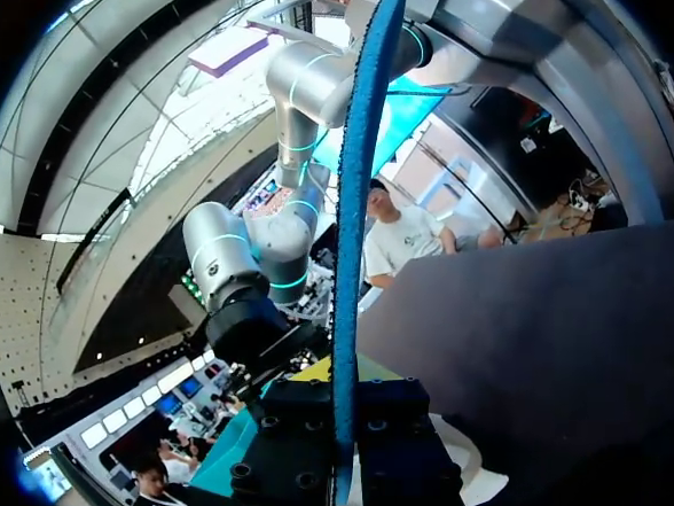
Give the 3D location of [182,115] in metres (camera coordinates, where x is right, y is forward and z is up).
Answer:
(-3.888, 4.448, 3.478)

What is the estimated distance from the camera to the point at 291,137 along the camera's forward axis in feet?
1.594

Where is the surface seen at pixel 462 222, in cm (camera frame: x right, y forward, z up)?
(111.8, 195.5, 28.6)

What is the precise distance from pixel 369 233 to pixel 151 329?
7.350 meters

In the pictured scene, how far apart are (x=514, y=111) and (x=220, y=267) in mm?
2183

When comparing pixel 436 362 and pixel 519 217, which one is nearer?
pixel 436 362

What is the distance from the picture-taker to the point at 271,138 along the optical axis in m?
5.794

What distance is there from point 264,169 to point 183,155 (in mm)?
2395

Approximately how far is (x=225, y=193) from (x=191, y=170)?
1206 millimetres

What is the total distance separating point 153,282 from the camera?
5.498 m

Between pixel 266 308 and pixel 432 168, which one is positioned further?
pixel 432 168

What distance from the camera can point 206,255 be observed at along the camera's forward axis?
0.290 metres

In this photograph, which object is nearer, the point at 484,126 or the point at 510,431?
the point at 510,431

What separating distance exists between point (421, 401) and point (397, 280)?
92.1cm

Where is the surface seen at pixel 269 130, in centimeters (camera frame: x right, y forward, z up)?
(-177.9, 563.5, 322.8)

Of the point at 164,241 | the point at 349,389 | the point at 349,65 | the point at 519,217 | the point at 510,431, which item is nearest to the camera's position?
the point at 349,389

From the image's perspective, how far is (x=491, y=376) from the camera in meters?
0.215

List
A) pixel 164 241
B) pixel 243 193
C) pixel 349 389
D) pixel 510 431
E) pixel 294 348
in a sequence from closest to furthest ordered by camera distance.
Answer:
pixel 349 389, pixel 510 431, pixel 294 348, pixel 164 241, pixel 243 193

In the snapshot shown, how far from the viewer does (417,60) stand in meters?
0.362

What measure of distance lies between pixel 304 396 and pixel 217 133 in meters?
6.841

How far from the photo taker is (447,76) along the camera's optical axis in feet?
1.259

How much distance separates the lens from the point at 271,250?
37.8cm

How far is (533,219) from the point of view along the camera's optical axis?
4.823 ft
